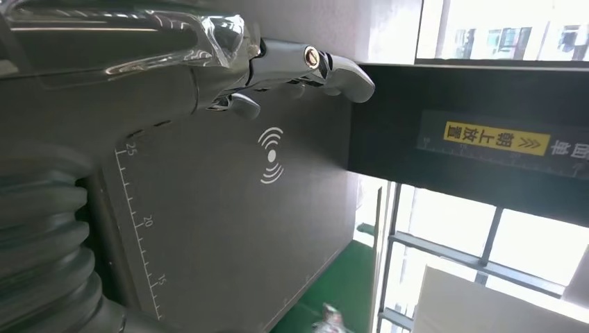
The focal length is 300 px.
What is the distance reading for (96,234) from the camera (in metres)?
0.156

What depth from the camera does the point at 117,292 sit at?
17.3 cm

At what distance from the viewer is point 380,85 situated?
0.322 meters
